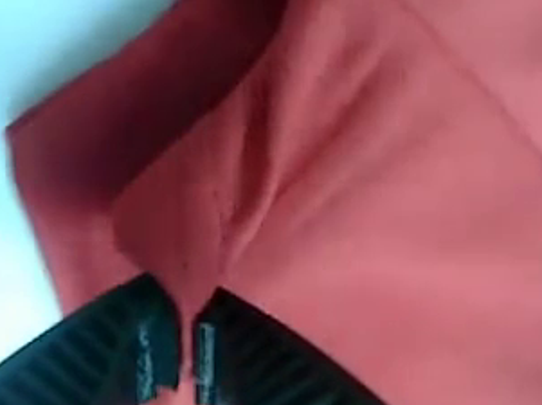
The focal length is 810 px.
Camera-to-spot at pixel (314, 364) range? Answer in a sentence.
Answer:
The spot at pixel (314, 364) sits about 11.1 cm away.
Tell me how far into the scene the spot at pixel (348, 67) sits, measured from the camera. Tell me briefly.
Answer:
13.1 cm.
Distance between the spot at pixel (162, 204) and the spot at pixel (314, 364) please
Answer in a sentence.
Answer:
I get 3.9 cm.
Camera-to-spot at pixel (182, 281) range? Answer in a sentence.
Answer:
It's about 13.6 cm away.
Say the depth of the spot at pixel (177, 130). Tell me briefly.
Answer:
13.3 cm or so.
